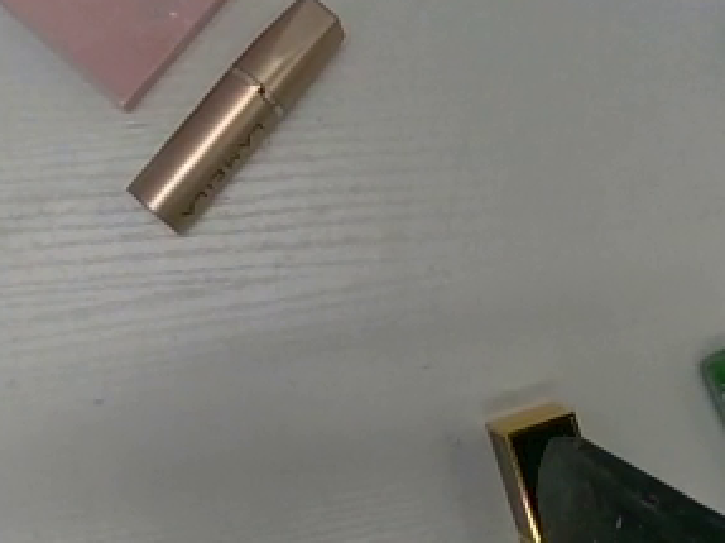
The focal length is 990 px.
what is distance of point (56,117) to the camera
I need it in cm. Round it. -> 30 cm or so.
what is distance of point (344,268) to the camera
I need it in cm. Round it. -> 31 cm or so.
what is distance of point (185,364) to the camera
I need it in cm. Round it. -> 30 cm or so.
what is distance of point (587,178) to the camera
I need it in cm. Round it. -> 32 cm or so.
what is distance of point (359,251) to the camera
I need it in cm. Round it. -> 31 cm or so.
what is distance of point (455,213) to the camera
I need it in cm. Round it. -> 31 cm or so.
